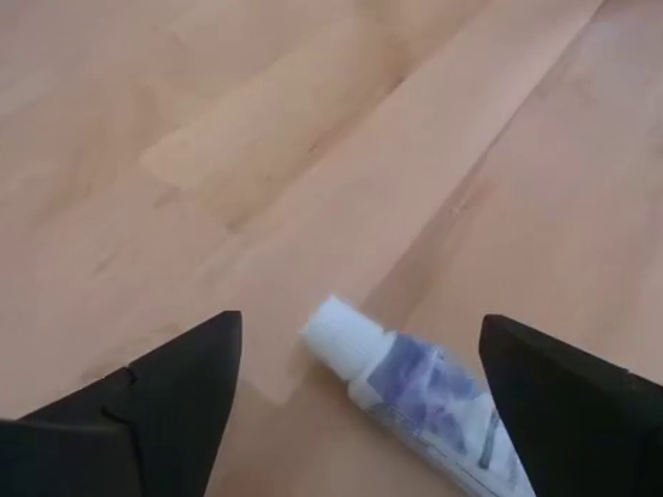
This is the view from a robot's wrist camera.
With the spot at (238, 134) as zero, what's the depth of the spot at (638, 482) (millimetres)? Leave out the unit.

-110

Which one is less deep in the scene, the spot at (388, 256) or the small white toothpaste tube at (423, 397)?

small white toothpaste tube at (423, 397)

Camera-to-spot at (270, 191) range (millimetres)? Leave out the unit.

160

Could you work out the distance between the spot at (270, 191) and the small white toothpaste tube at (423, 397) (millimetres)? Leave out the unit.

85

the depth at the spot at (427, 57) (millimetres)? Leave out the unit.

213

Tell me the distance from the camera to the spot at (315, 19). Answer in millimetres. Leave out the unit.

213

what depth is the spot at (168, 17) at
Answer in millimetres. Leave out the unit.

197

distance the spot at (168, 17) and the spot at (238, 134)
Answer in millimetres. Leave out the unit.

73

